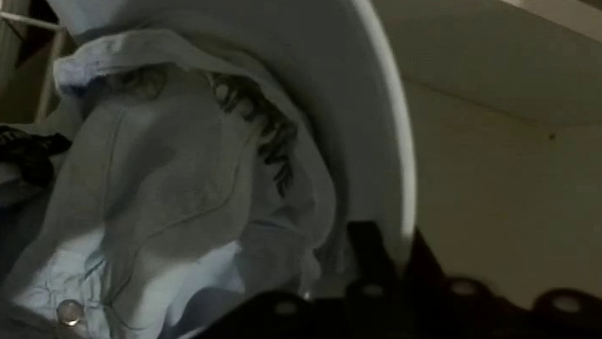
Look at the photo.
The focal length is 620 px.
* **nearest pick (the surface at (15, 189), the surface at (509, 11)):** The surface at (15, 189).
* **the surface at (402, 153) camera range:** 155 mm.
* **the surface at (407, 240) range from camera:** 150 mm.
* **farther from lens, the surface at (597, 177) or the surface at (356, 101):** The surface at (597, 177).
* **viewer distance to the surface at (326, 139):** 197 mm.
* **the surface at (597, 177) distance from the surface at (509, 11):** 324 mm.
